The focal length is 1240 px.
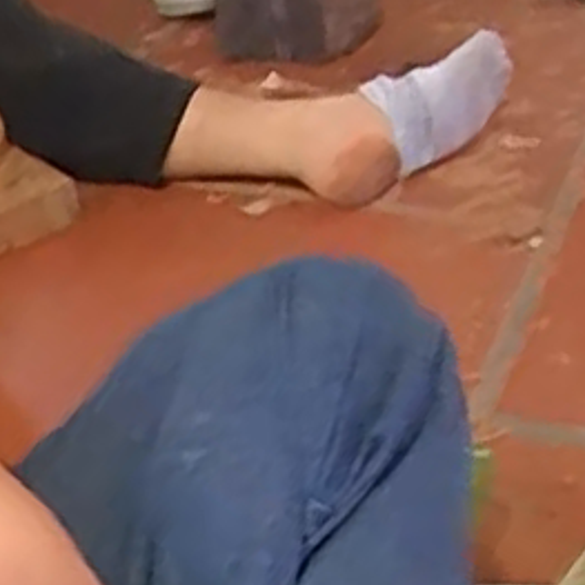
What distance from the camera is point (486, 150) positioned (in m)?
1.100

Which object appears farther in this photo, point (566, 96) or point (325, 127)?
point (566, 96)

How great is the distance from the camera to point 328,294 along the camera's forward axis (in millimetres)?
458

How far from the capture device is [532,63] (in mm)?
1200

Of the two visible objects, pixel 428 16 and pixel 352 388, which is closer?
pixel 352 388

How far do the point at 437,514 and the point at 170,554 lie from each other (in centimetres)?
9.3

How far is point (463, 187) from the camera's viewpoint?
1048mm

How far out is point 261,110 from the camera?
107.1cm

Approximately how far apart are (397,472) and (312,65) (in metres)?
0.912

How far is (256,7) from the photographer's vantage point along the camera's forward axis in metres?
1.311

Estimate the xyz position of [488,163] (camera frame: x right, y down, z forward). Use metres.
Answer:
(0.172, -0.114, 1.082)

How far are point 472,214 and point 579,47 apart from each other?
0.340 m

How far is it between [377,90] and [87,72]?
0.258 meters

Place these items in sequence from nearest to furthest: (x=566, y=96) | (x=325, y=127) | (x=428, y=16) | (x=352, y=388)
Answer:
(x=352, y=388), (x=325, y=127), (x=566, y=96), (x=428, y=16)

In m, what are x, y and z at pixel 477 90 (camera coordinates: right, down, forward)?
(0.166, -0.182, 1.108)

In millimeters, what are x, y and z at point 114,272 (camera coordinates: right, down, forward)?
(-145, -17, 1040)

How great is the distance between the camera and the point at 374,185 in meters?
1.030

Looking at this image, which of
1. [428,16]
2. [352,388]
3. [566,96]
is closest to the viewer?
[352,388]

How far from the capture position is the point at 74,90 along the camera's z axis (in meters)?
1.116

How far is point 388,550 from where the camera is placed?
418 millimetres

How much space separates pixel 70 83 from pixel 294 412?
29.58 inches

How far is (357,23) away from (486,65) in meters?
0.206

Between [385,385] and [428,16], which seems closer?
[385,385]
